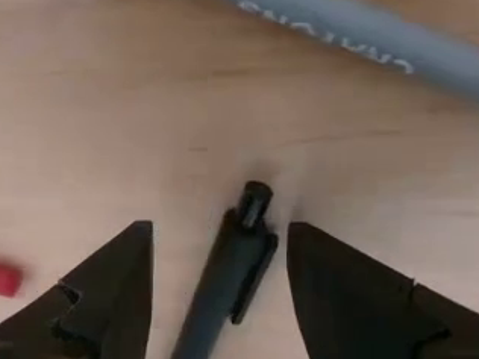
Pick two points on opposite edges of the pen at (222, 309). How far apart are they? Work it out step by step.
Actual size ≈ 1.3 cm
Opposite edges: (193, 298), (243, 317)
Size in the image = √((243 − 193)² + (317 − 298)²) = 53 px
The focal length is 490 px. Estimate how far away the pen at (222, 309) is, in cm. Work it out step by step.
Depth = focal length × actual size / size in the image = 490 × 1.3 / 53 = 12.0 cm
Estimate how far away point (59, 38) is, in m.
0.10
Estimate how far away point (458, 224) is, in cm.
10.0
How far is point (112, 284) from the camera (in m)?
0.07
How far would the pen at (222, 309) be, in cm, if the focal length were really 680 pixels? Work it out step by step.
Depth = focal length × actual size / size in the image = 680 × 1.3 / 53 = 16.7 cm
